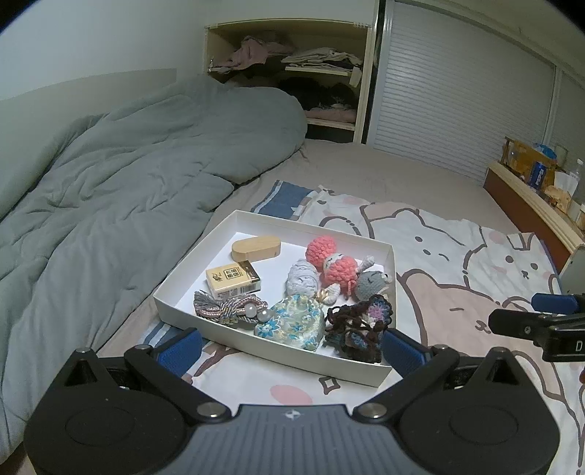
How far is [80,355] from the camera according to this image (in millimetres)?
74

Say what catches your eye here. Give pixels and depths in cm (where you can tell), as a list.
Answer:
- grey duvet (109, 190): 47.9 cm
- wooden oval case (255, 249): 47.2 cm
- cluttered ledge (540, 182)
- tasselled cord (227, 309)
- floral pouch (294, 322): 34.0 cm
- white shallow box (190, 272): 41.3 cm

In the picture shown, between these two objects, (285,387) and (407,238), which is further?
(407,238)

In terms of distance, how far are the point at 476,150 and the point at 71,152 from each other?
1541 mm

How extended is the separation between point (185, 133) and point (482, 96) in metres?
1.26

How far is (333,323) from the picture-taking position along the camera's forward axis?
0.34 meters

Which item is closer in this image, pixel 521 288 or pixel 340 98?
pixel 521 288

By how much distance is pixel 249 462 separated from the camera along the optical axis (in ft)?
0.14

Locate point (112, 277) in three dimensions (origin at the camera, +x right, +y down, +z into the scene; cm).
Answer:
(-26.7, 1.5, 34.5)

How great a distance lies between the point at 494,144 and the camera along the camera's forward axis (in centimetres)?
93.4

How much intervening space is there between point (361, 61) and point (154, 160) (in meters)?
1.03

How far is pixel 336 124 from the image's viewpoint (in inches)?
44.99

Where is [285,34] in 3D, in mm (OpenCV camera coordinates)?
(-39, -1309, 1116)

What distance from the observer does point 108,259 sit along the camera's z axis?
346 mm

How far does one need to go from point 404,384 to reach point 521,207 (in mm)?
1007

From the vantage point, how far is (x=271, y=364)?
0.32 metres

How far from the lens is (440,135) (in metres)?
1.03

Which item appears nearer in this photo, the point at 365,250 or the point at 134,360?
the point at 134,360
